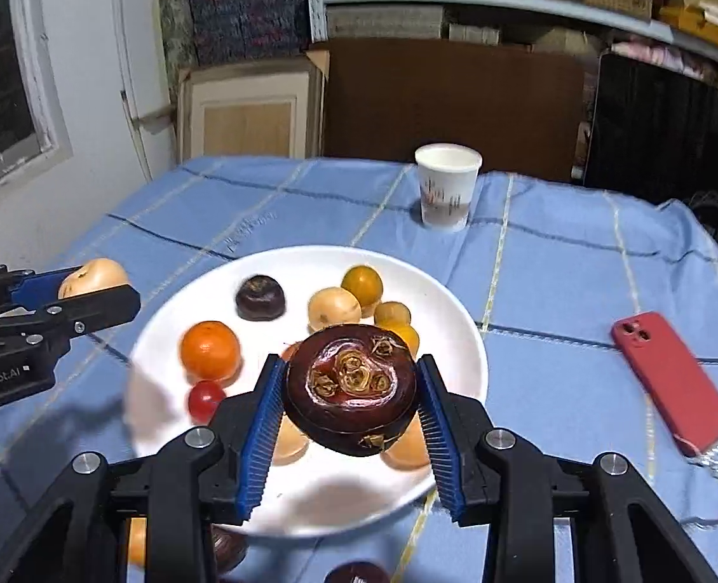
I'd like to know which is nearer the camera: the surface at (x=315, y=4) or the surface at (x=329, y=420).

the surface at (x=329, y=420)

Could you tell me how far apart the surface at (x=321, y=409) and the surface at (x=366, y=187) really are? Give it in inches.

~18.1 inches

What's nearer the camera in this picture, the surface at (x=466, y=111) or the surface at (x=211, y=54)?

the surface at (x=466, y=111)

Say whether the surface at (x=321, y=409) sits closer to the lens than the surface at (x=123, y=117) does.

yep

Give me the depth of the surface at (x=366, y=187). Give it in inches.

~20.7 inches

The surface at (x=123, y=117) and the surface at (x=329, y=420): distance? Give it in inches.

~61.3 inches

